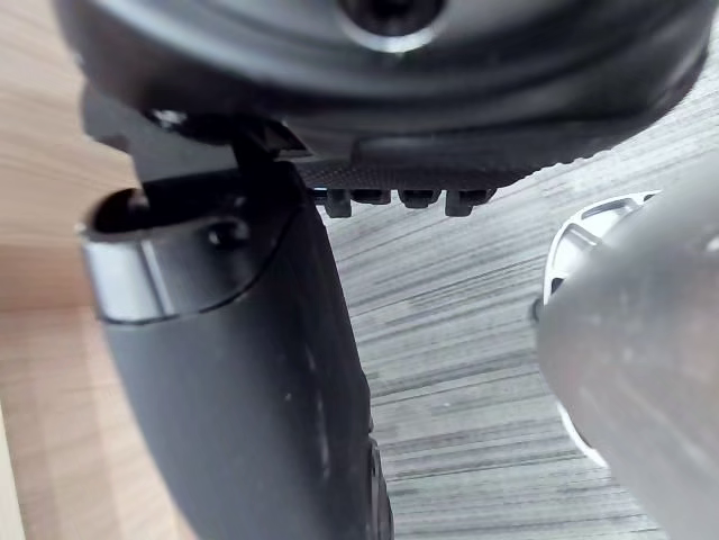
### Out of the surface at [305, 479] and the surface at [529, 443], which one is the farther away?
The surface at [529, 443] sits farther back.

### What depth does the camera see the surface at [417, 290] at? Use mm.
Close to 669 mm.

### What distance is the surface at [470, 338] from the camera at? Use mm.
I'd estimate 622 mm.

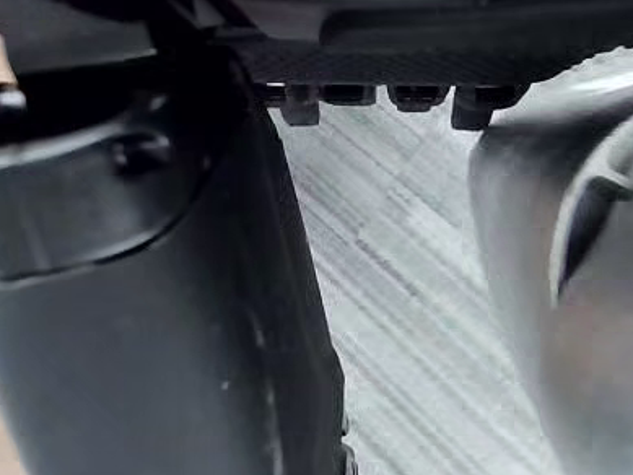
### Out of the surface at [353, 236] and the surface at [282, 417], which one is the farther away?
The surface at [353, 236] sits farther back.

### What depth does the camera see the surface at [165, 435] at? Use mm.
Close to 53 mm.

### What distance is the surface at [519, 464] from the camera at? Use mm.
I'd estimate 615 mm.

